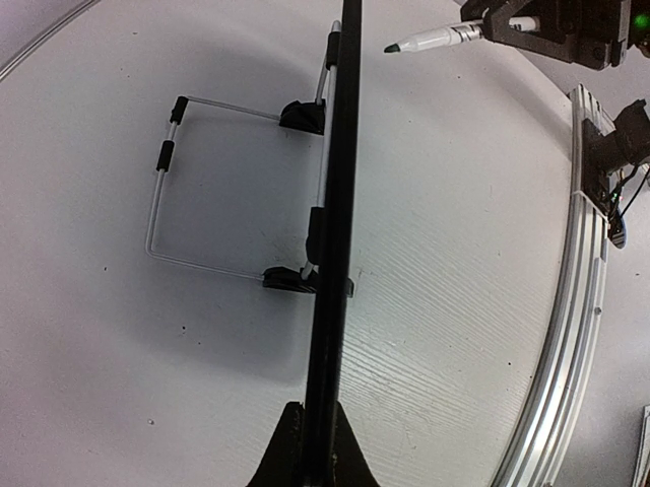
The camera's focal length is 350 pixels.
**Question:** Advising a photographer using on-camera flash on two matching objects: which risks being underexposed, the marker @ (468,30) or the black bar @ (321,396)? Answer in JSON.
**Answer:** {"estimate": "the marker"}

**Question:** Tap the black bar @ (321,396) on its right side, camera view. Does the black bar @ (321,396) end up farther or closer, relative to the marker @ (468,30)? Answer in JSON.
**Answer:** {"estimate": "farther"}

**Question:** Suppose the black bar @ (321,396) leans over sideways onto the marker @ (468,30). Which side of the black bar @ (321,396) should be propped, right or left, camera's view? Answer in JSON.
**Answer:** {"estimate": "right"}

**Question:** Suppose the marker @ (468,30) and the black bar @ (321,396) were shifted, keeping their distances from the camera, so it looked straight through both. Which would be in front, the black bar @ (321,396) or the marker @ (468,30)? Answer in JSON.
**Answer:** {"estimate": "the black bar"}

